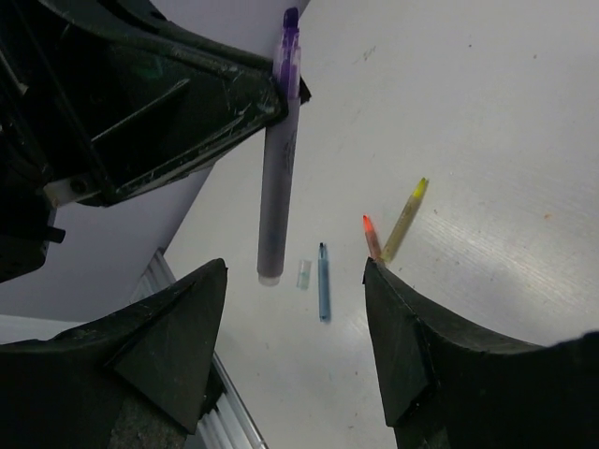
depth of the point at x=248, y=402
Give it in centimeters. 50.9 centimeters.
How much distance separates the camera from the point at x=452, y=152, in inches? 16.6 inches.
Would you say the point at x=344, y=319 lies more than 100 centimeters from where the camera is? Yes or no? No.
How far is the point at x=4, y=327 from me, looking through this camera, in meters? 0.428 meters.
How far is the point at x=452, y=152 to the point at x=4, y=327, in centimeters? 56.1 centimeters.
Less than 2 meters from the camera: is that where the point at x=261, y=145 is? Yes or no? Yes.
